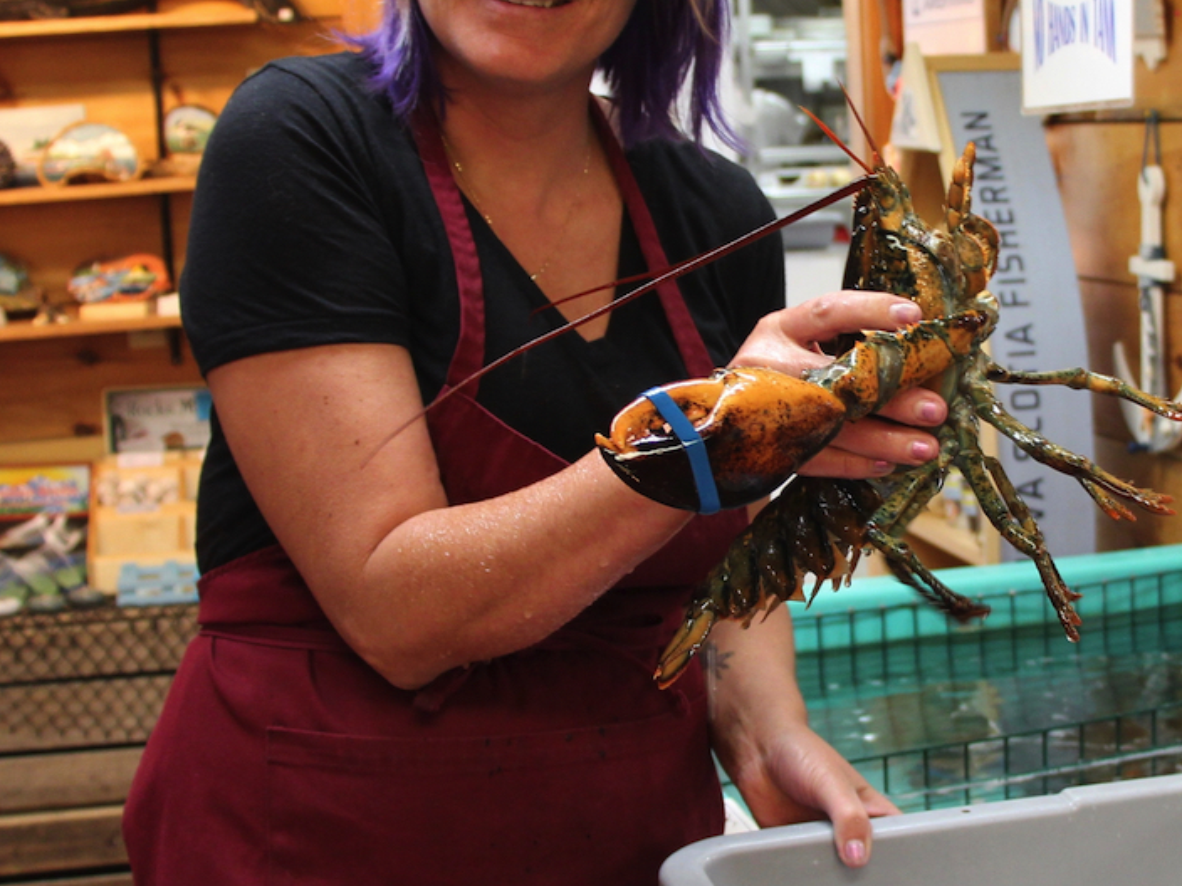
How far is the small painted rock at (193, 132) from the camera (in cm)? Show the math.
Endpoints: (163, 124), (215, 124)
True size ≈ 12.0 cm
Apparent size = 215 − 163 = 52 px
Focal length ≈ 1520 px
Depth = focal length × true size / apparent size = 1520 × 12.0 / 52 = 350.8 cm
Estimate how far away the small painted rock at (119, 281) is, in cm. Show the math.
Endpoints: (67, 286), (168, 272)
True size ≈ 23.1 cm
Apparent size = √((168 − 67)² + (286 − 272)²) = 102 px
Depth = focal length × true size / apparent size = 1520 × 23.1 / 102 = 344.2 cm
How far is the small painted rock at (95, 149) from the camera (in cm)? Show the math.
Endpoints: (37, 167), (140, 161)
True size ≈ 22.9 cm
Apparent size = √((140 − 37)² + (167 − 161)²) = 103 px
Depth = focal length × true size / apparent size = 1520 × 22.9 / 103 = 337.9 cm
